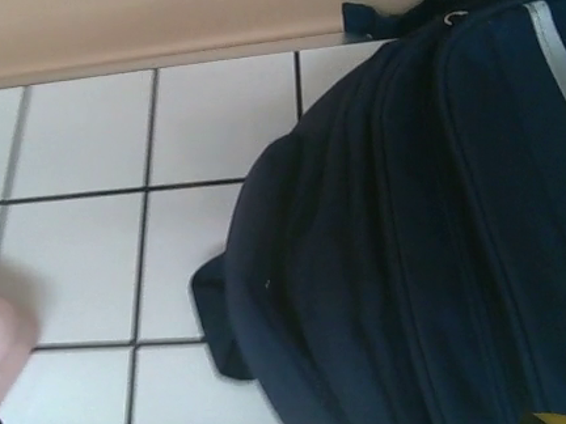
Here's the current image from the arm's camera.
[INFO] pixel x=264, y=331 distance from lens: 214 millimeters
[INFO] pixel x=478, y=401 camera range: 189 millimeters
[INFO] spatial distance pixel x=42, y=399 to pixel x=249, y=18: 280 millimeters
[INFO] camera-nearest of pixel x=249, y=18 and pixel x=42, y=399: pixel x=42, y=399
